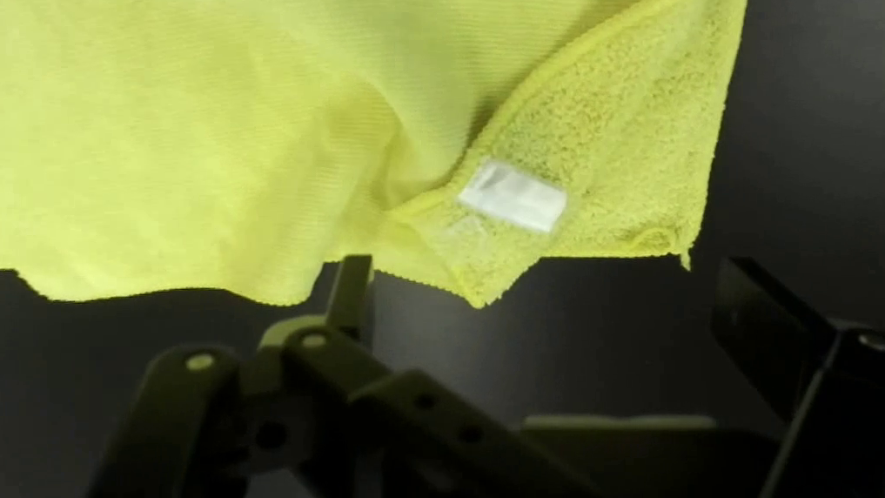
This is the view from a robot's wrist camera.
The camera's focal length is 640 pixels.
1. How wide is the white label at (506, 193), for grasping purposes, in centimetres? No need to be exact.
2cm
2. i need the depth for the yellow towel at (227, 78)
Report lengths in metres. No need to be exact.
0.22m
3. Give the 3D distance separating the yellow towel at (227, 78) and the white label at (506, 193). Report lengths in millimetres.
102mm
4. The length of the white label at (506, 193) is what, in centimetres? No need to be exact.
3cm
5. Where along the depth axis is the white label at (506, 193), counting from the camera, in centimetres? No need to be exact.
21cm
